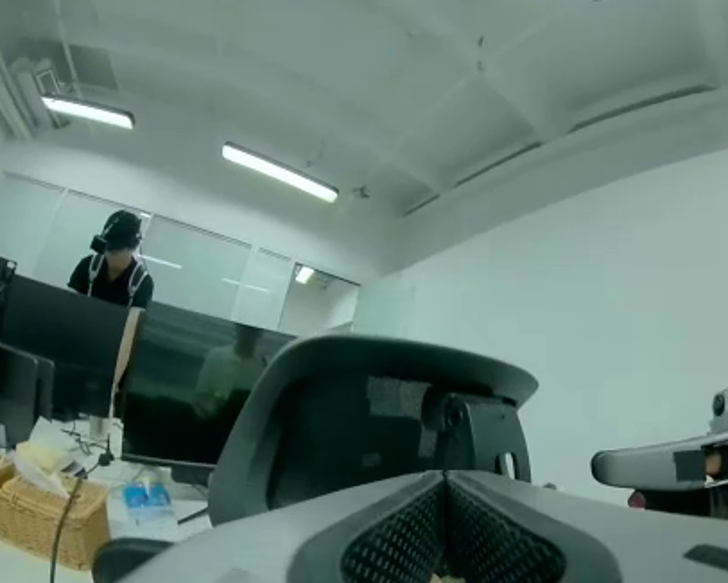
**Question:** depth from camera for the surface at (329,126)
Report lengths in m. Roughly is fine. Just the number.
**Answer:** 2.58

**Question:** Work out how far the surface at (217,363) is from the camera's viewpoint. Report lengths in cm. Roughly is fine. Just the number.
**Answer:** 66

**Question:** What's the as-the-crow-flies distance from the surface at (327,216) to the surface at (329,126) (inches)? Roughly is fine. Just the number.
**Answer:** 45

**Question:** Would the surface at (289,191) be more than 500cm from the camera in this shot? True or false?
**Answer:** False.

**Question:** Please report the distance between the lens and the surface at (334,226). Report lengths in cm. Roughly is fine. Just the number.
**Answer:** 353

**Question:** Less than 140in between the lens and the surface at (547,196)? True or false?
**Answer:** True.

